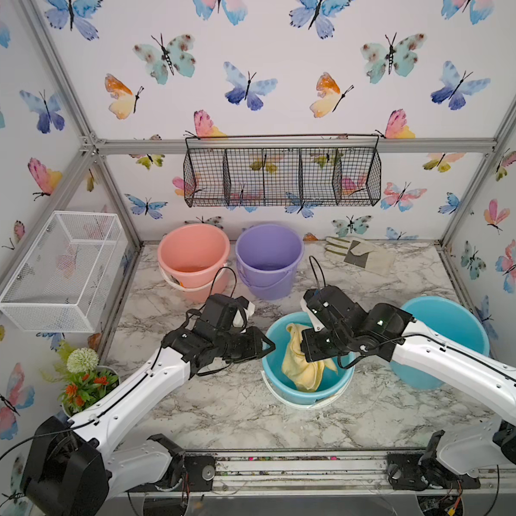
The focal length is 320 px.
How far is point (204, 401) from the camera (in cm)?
86.9
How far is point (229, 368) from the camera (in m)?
0.921
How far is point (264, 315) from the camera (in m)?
1.034
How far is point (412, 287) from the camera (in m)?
1.107
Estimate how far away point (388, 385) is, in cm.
89.3
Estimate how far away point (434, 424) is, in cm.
82.7
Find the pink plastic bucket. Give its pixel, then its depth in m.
(195, 256), 0.958 m
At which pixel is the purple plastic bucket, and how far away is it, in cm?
(268, 268), 91.6 cm
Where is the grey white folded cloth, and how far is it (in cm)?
(361, 251), 119.7 cm
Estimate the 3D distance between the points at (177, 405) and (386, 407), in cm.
55.2
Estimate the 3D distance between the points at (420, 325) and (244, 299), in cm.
39.8
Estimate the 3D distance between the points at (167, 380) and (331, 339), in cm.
29.9
